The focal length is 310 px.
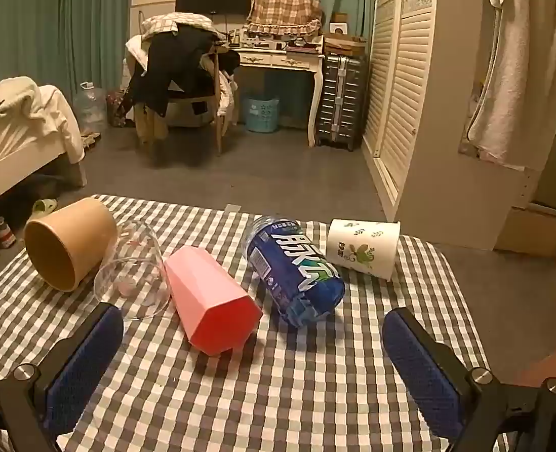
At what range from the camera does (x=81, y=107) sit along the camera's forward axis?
2142mm

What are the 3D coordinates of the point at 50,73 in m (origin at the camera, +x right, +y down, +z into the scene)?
(-2.443, -1.657, 2.427)

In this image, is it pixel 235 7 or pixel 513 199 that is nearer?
pixel 513 199

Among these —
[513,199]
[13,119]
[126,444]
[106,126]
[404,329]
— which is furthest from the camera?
[106,126]

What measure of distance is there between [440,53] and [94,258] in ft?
4.027

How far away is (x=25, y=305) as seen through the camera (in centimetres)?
25.1

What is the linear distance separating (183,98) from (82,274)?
1648 mm

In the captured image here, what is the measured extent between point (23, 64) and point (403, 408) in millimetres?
3596

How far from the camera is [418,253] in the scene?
0.416 m

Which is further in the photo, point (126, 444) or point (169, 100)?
point (169, 100)

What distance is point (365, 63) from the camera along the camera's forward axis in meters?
2.078

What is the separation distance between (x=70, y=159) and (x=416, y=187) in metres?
1.681

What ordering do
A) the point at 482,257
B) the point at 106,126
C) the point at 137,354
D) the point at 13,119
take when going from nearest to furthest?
the point at 137,354 < the point at 13,119 < the point at 482,257 < the point at 106,126

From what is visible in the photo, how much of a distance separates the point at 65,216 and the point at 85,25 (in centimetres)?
353.6

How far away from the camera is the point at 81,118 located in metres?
2.177

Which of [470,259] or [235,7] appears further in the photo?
[235,7]

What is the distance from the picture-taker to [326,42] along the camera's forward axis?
2023 mm

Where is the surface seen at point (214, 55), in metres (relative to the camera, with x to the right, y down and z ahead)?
(-0.358, -1.007, 1.623)

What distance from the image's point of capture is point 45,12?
1998 mm

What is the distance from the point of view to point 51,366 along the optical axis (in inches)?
2.41

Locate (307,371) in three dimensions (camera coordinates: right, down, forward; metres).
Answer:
(0.027, 0.127, 0.253)

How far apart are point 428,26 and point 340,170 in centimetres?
110.3

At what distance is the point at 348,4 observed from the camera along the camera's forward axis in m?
2.056
